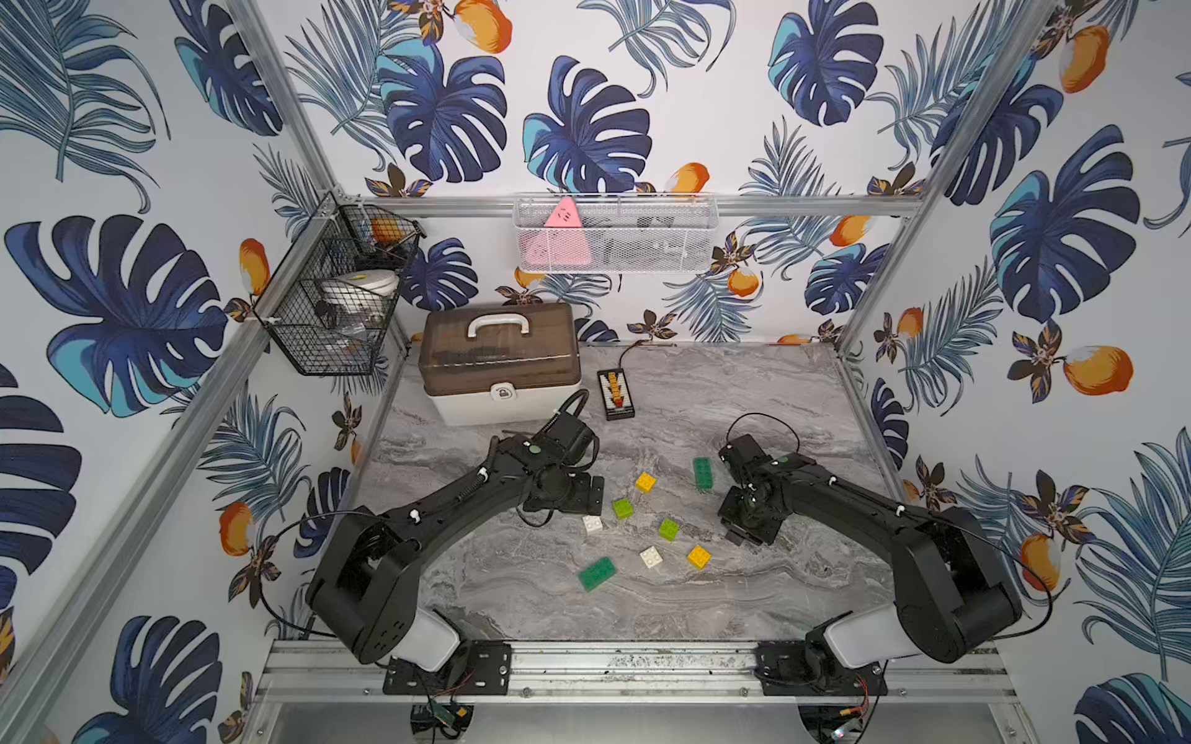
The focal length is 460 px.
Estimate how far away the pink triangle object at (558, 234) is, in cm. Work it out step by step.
Opposite edges: (558, 201), (558, 268)
Actual size ≈ 12.7 cm
Size in pixels = 268 - 201 = 67 px
Distance from the camera = focal length · actual size / size in pixels = 460 · 12.7 / 67 = 87.2 cm
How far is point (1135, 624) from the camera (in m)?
0.569
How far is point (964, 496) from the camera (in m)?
0.855
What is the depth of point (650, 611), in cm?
82.2
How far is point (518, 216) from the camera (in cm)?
94.4
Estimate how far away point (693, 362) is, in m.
1.194
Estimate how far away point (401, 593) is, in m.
0.437
